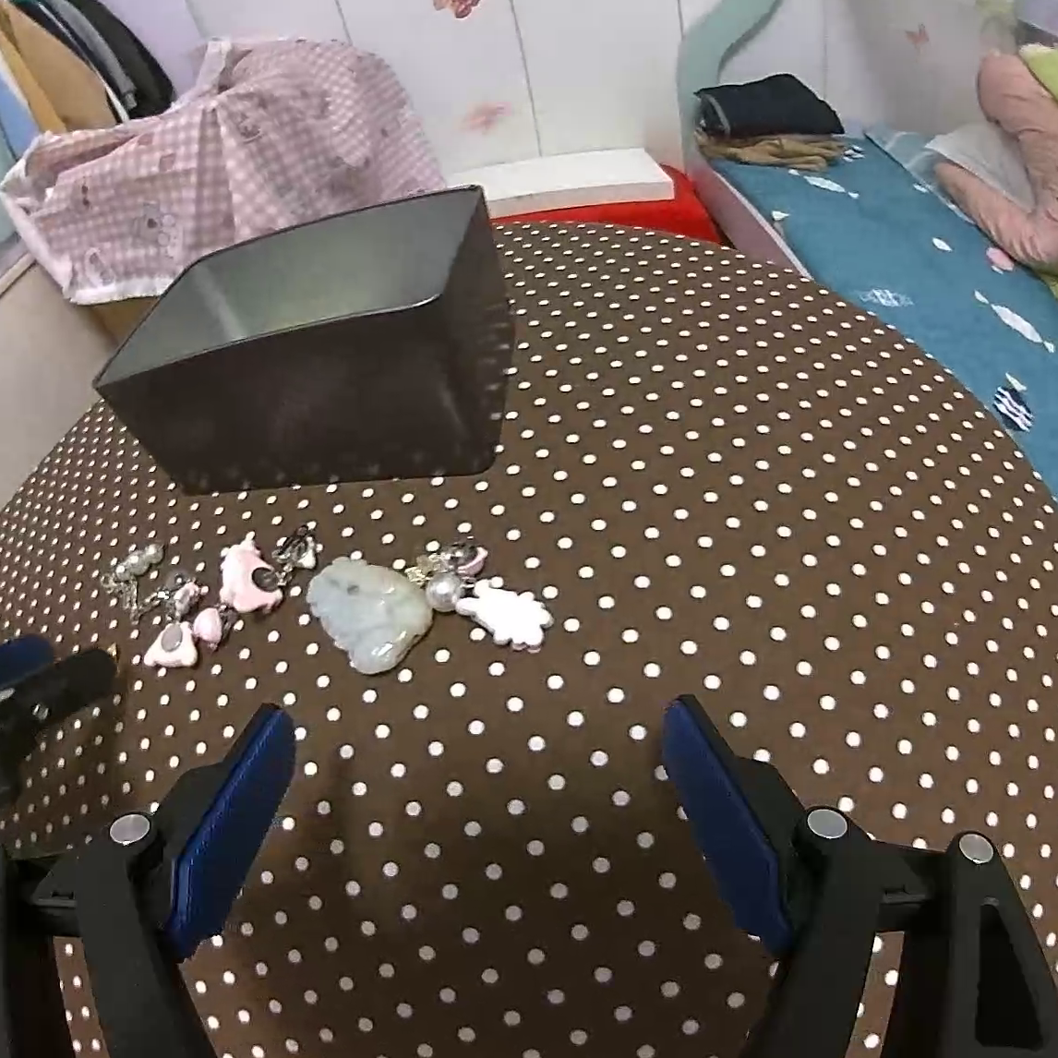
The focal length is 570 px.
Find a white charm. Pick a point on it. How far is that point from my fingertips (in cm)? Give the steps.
Where the fingertips would meet: pixel (476, 725), depth ≈ 12.9 cm
White charm: pixel (515, 618), depth ≈ 15.4 cm
Ahead = object depth - fingertip depth = 15.4 - 12.9 = 2.5 cm
Right of the fingertips ≈ 1.1 cm
Down from the fingertips ≈ -2.3 cm
Distance = sqrt(ahead^2 + right^2 + down^2) = sqrt(2.5^2 + 1.1^2 + (-2.3)^2) = 3.6 cm
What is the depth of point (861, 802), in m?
0.110
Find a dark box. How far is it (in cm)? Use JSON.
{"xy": [345, 347], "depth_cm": 15.3}
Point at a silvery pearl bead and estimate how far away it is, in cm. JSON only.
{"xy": [443, 589], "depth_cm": 16.4}
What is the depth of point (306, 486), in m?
0.212
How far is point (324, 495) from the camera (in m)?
0.207
